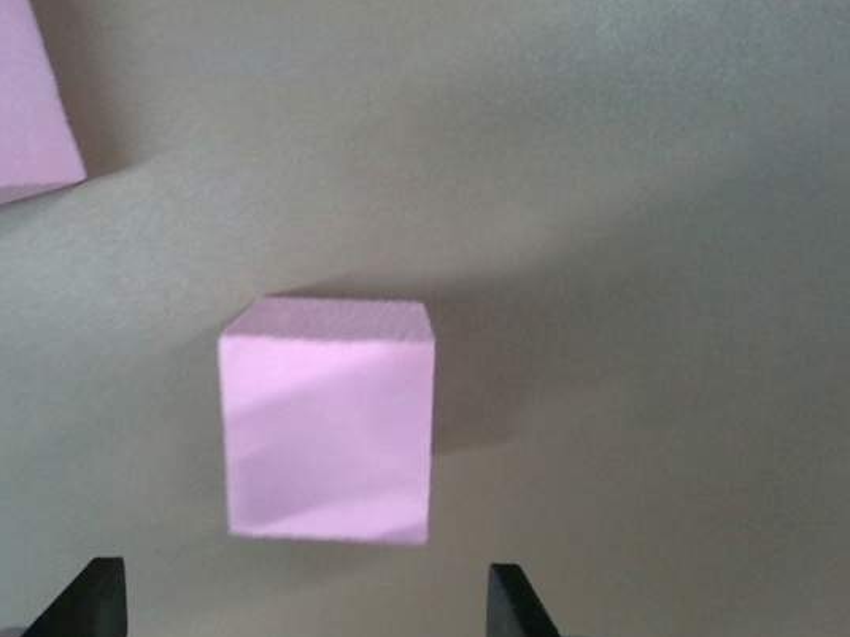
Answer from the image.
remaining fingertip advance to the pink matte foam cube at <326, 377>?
12mm
